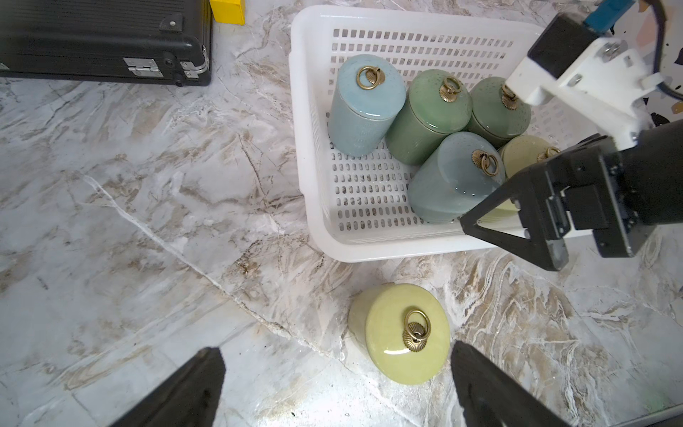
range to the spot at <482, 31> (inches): 11.9
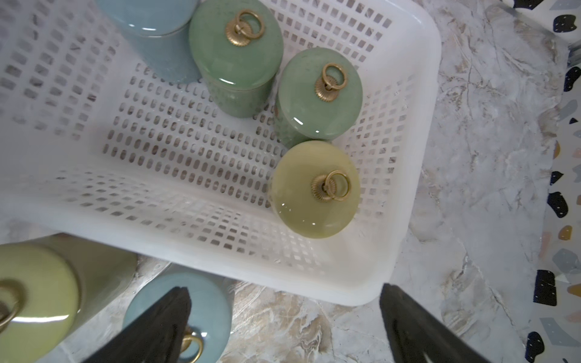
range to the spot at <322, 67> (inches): 7.0
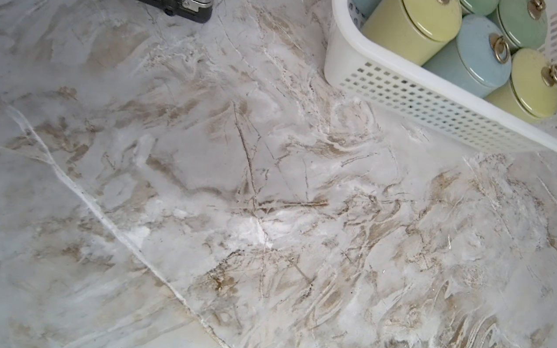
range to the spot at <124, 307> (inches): 9.5
